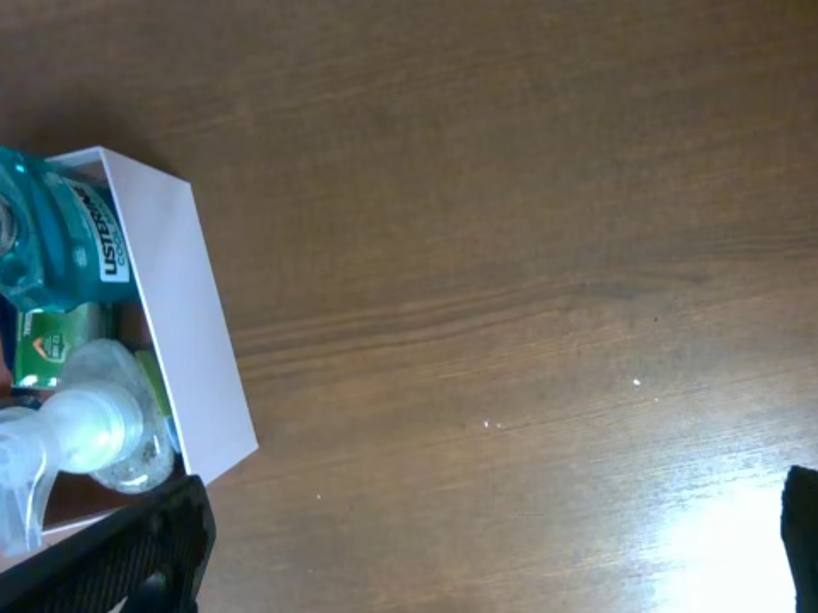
Operator: Distance and direction, both horizontal and vertical, from the gripper's aim to the blue mouthwash bottle?
Robot: 201 millimeters to the left, 4 millimeters up.
Operator: How much does the wrist need to advance for the fingertips to be even with the blue mouthwash bottle?
Robot: 166 millimeters.
